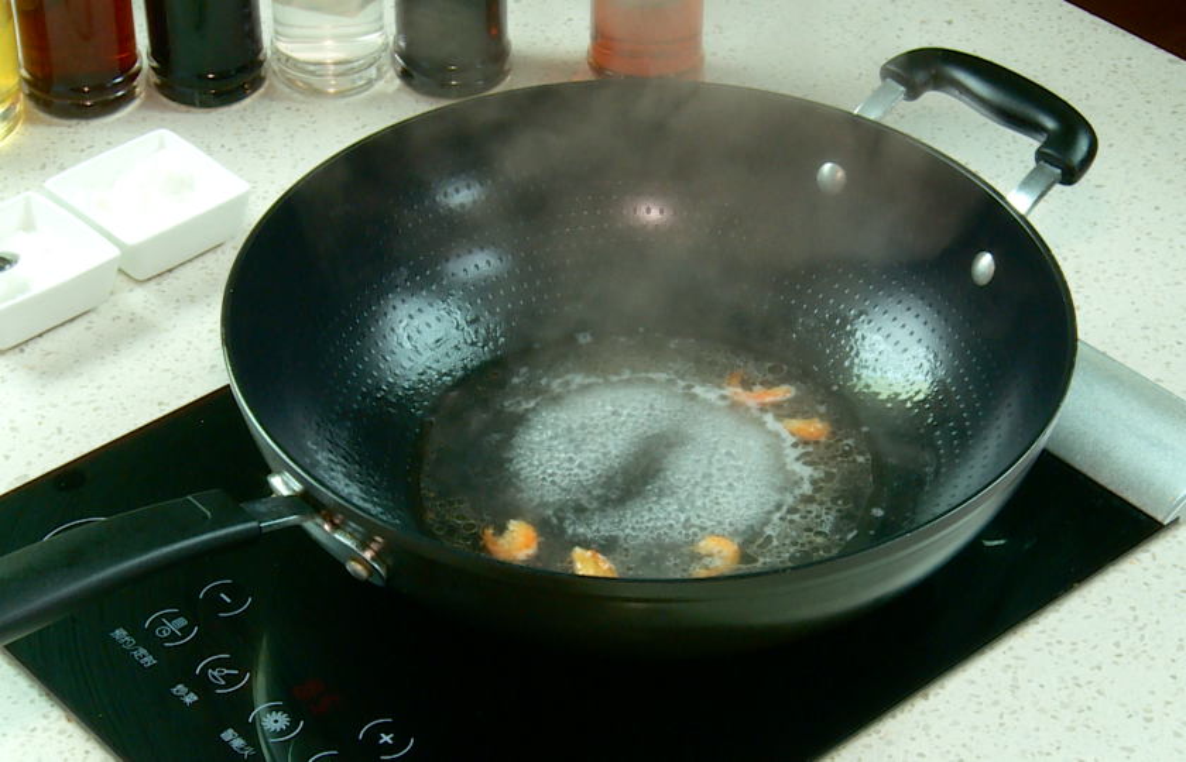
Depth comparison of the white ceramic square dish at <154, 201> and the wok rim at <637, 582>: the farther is the white ceramic square dish.
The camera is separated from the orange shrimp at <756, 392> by 818 mm.
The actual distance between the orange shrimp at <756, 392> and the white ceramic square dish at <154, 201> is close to 276 mm.
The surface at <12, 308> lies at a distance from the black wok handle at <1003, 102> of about 426 mm.
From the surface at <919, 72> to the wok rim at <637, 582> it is 340 mm.
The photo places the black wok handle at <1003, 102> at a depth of 833 mm.
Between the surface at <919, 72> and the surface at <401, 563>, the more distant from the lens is the surface at <919, 72>.
